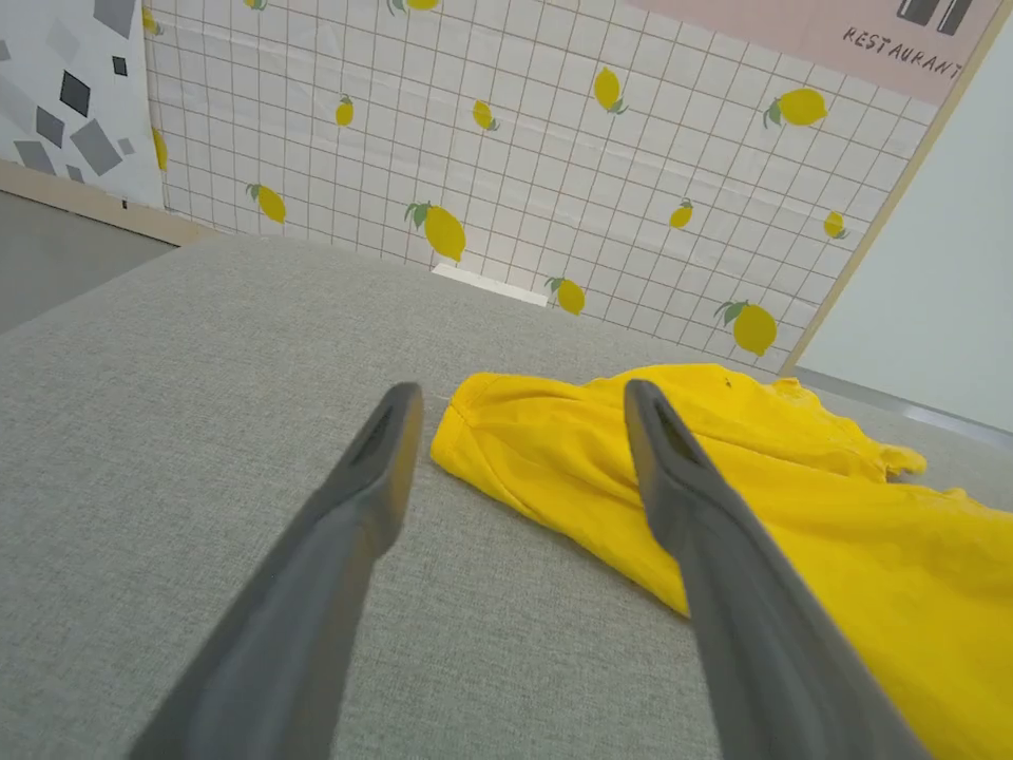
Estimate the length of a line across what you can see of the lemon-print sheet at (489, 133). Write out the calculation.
Real span ≈ 122.0 cm
Edges: (148, 43), (865, 233)
Span in pixels = sqrt((865 - 148)^2 + (233 - 43)^2) = 742 px
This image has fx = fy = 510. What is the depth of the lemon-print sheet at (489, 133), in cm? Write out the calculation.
Depth = focal length * real span / span in pixels = 510 * 122.0 / 742 = 83.9 cm
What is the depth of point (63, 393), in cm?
24.7
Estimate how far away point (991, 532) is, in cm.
25.8
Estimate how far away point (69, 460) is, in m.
0.21
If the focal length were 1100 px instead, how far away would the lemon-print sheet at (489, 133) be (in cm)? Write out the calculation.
Depth = focal length * real span / span in pixels = 1100 * 122.0 / 742 = 180.9 cm
